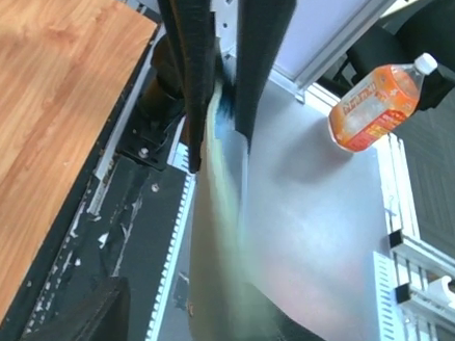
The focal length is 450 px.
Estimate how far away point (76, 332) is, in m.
0.09
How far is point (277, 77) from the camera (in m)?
0.81
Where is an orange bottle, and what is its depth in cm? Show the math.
Location: (379, 102)
Opposite edges: (364, 77), (403, 121)
Size in the image = sqrt((403 - 364)^2 + (121 - 77)^2) = 59 px
Actual size ≈ 9.9 cm
Depth = focal length * actual size / size in the image = 450 * 9.9 / 59 = 75.5 cm
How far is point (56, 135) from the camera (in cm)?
52.2
